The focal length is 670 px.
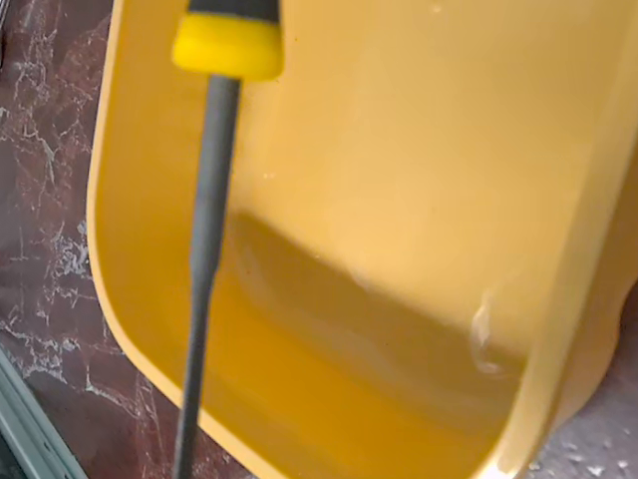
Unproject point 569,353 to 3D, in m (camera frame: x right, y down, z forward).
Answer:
(0.041, 0.018, 0.132)

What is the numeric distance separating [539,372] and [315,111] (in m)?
0.136

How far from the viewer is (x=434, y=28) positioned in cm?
21.6

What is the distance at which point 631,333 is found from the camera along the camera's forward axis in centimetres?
19.0

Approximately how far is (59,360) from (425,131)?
0.864 ft

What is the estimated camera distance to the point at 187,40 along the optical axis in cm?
7.2

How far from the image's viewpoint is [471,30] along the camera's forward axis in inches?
8.22

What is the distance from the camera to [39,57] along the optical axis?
39.0 cm

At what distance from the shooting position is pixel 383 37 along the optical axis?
0.748 feet

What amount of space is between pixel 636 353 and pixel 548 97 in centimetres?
6.3

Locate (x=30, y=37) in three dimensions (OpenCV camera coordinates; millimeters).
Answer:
(-187, -123, 401)

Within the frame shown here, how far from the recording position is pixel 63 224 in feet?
1.223

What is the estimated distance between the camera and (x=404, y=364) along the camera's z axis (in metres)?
0.221

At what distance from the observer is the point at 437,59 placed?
0.709 feet

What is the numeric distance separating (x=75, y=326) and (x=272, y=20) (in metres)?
0.328

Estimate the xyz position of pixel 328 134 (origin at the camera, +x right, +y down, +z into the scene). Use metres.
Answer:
(0.001, -0.035, 0.243)

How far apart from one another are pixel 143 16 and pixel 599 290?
0.528ft

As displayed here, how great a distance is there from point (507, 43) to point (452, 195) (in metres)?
0.042
